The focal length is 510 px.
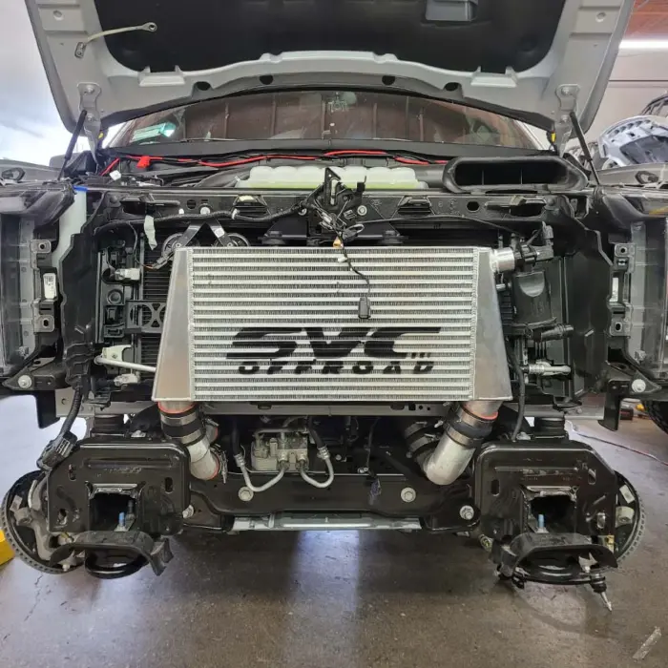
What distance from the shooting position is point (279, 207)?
173 cm

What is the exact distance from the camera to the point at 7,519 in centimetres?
177

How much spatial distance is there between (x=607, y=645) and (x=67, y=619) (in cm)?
211

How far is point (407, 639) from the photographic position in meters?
1.96

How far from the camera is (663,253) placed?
1.65m

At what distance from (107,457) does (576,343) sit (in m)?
1.60

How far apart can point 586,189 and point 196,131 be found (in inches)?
71.5

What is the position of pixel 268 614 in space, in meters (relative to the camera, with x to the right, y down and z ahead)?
(-0.27, 1.14, 2.10)

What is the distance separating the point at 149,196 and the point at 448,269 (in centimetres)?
102

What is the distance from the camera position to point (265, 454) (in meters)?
1.93

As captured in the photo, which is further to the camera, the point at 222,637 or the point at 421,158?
the point at 421,158

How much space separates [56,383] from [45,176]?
956mm

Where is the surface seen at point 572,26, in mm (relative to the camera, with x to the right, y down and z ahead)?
(1042, -1346, 2250)

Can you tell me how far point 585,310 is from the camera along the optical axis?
5.68 feet

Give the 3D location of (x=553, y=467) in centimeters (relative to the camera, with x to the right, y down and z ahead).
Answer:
(69, 42, 163)

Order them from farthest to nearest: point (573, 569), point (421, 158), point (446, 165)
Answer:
point (421, 158) > point (446, 165) > point (573, 569)

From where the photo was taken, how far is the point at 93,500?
164 centimetres

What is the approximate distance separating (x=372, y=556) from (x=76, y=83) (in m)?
2.64

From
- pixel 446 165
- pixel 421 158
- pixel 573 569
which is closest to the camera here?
pixel 573 569

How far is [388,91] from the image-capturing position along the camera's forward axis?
8.54ft

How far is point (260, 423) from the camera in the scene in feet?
6.45

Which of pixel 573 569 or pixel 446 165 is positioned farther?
pixel 446 165

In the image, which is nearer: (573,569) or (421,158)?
(573,569)
